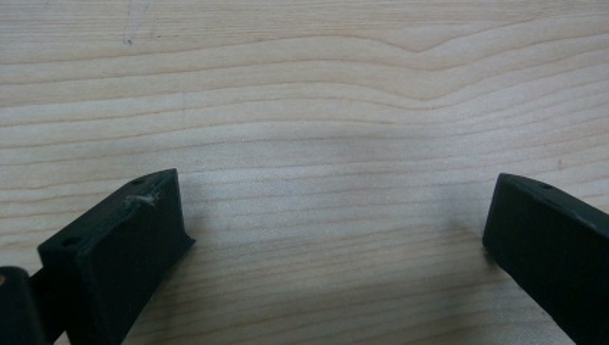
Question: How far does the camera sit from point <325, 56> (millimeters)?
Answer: 128mm.

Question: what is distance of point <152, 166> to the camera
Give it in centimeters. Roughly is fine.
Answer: 11cm.

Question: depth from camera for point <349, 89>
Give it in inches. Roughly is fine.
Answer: 5in.

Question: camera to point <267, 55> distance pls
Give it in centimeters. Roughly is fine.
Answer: 13cm.

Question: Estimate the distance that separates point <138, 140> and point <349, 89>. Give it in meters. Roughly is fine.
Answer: 0.08m.

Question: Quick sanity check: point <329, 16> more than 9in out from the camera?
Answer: No.

